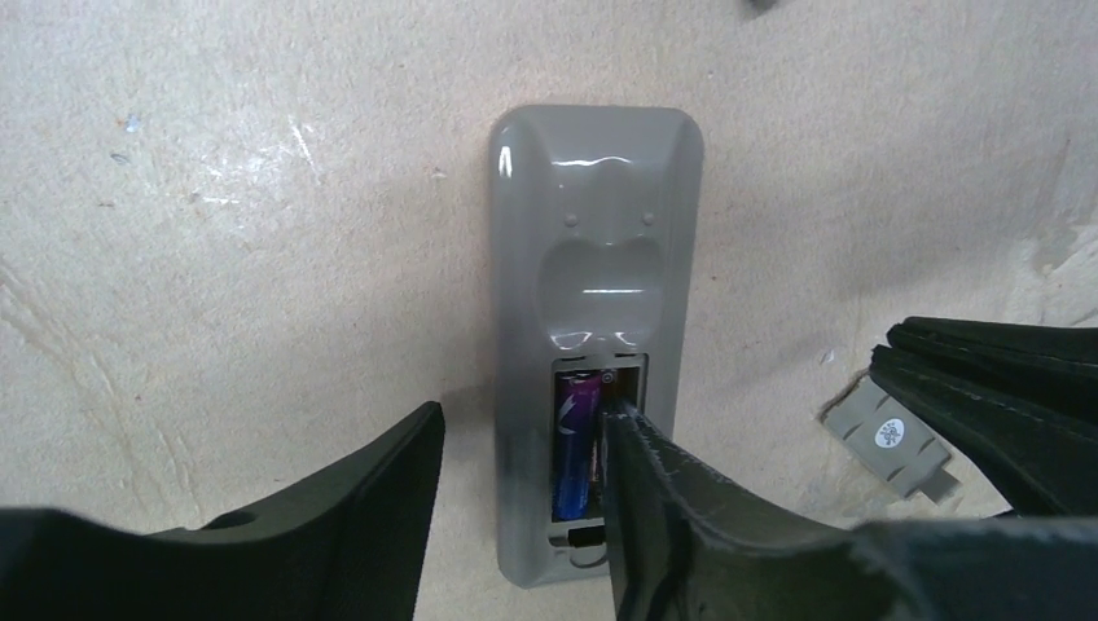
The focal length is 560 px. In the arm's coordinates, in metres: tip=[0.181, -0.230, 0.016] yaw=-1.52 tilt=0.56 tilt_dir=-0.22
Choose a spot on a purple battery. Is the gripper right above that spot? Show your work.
Purple battery: at (578, 384)
Where the gripper would land: (527, 406)
Gap right in the image ≈ 0.011 m
Gap up in the image ≈ 0.011 m
Image right, in the arm's axes = (cos(yaw), sin(yaw)) = (cos(-1.52), sin(-1.52)) = (0.051, -0.999)
Image up, in the arm's axes = (-sin(yaw), cos(yaw)) = (0.999, 0.051)
Move = gap right × image right + gap up × image up = 0.011 × (0.051, -0.999) + 0.011 × (0.999, 0.051) = (0.012, -0.010) m
Goal = tip + move = (0.181, -0.230) + (0.012, -0.010) = (0.193, -0.240) m
Length of the move = √(0.012² + (-0.010)²) = 0.016 m
Lined up (within 0.02 m)? 0.016 < 0.02, so yes
